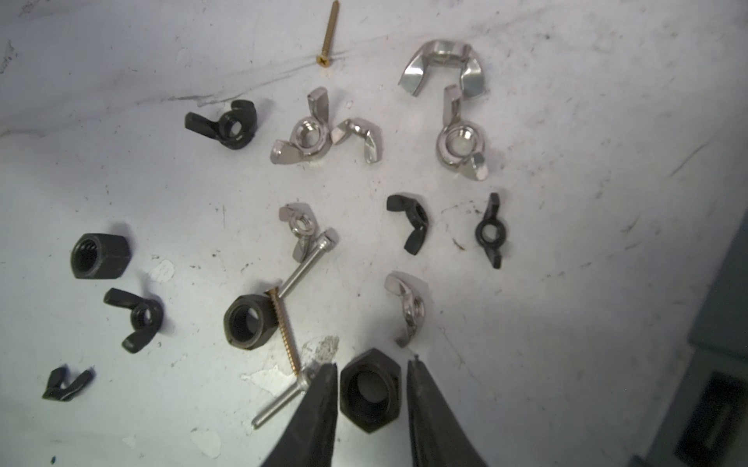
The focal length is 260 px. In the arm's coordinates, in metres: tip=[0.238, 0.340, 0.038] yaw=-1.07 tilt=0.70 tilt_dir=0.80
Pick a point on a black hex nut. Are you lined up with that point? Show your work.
Black hex nut: at (370, 376)
Spot straight below the gripper: (371, 369)
Offset right in the picture ≈ -0.002 m
Offset up in the picture ≈ -0.006 m
Picture right, in the arm's axes = (cos(yaw), sin(yaw)) = (cos(-1.07), sin(-1.07)) = (0.480, -0.877)
Picture up, in the arm's axes = (-sin(yaw), cos(yaw)) = (0.877, 0.480)
Move = offset right * picture right + offset up * picture up = -0.002 * (0.480, -0.877) + (-0.006) * (0.877, 0.480) = (-0.006, -0.001) m
Goal = tip + move = (0.238, 0.340) + (-0.006, -0.001) = (0.232, 0.339) m
Length of the move = sqrt((-0.006)^2 + (-0.001)^2) = 0.006 m
Lined up (within 0.02 m)? 0.006 < 0.02, so yes
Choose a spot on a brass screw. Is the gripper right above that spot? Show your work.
Brass screw: at (284, 326)
Spot straight below the gripper: (371, 369)
Offset right in the picture ≈ -0.043 m
Offset up in the picture ≈ 0.012 m
Picture right, in the arm's axes = (cos(yaw), sin(yaw)) = (cos(-1.07), sin(-1.07)) = (0.480, -0.877)
Picture up, in the arm's axes = (-sin(yaw), cos(yaw)) = (0.877, 0.480)
Move = offset right * picture right + offset up * picture up = -0.043 * (0.480, -0.877) + 0.012 * (0.877, 0.480) = (-0.010, 0.043) m
Goal = tip + move = (0.238, 0.340) + (-0.010, 0.043) = (0.228, 0.383) m
Length of the move = sqrt((-0.010)^2 + 0.043^2) = 0.044 m
Lined up (within 0.02 m)? 0.044 >= 0.02, so no
